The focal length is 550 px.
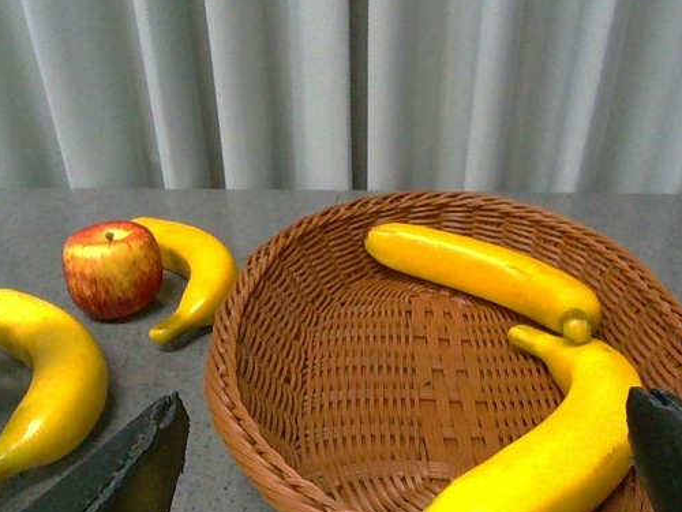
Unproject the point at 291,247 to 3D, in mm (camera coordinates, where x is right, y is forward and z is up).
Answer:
(-35, 380, 5)

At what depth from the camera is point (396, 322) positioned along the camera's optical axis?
1.226ft

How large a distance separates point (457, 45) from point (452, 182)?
156 millimetres

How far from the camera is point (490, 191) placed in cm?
66.1

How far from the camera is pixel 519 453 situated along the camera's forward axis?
0.729 feet

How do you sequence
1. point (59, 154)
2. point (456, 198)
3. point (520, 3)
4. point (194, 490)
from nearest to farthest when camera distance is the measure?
point (194, 490) → point (456, 198) → point (520, 3) → point (59, 154)

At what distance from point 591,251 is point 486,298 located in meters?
0.077

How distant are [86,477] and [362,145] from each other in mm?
598

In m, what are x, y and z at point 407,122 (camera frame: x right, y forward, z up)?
(0.076, 0.630, 0.152)

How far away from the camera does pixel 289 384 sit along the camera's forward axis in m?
0.310

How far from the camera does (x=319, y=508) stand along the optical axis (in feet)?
0.593

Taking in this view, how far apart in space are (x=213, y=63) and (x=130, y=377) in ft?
1.270

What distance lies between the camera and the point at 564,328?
31.2 cm

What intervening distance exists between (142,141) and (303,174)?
204mm

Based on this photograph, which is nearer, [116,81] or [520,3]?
[520,3]

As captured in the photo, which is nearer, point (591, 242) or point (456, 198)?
point (591, 242)

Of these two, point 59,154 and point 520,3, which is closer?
point 520,3

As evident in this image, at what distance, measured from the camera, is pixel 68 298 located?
0.435 metres

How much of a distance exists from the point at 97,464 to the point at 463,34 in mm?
605

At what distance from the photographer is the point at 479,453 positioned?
27.2 centimetres

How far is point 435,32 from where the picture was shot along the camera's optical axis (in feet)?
1.957

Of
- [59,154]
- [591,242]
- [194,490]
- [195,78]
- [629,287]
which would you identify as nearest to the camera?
[194,490]

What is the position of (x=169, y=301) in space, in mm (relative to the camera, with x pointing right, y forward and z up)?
(-134, 426, -36)
